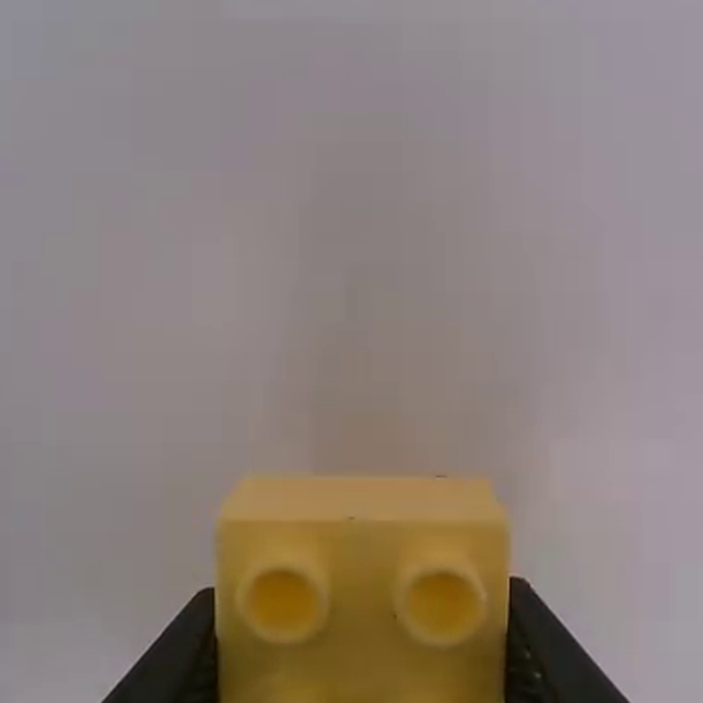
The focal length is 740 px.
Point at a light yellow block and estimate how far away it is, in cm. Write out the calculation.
Location: (365, 585)
Opposite edges: (218, 640), (504, 640)
Apparent size = 504 - 218 = 286 px
Physical size ≈ 3.1 cm
Distance from the camera = focal length * physical size / apparent size = 740 * 3.1 / 286 = 8.0 cm
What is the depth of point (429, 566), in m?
0.08
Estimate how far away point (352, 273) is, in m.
0.11
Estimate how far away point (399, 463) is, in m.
0.12
